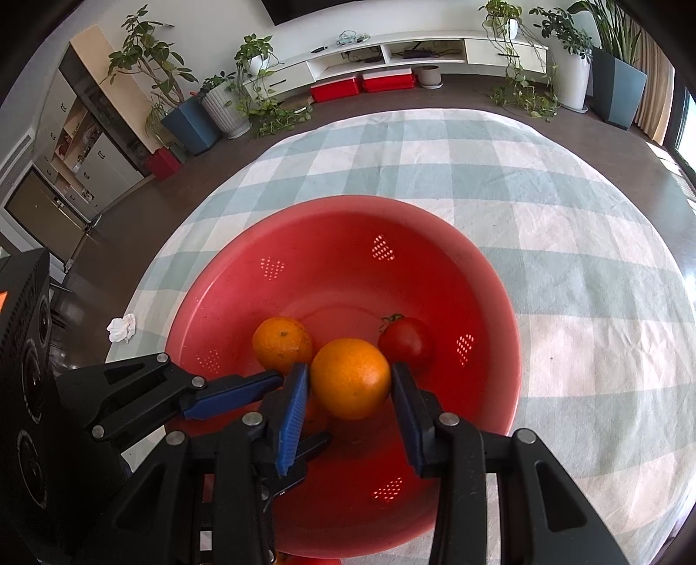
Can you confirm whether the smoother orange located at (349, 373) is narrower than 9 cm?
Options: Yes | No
Yes
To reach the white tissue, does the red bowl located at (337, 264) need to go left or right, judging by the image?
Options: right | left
left
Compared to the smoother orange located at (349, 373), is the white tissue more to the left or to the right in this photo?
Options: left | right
left
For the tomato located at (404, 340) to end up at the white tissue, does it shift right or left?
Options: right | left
left
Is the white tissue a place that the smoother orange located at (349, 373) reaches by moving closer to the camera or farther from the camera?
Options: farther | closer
farther
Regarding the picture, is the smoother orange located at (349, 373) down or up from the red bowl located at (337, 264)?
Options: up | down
down
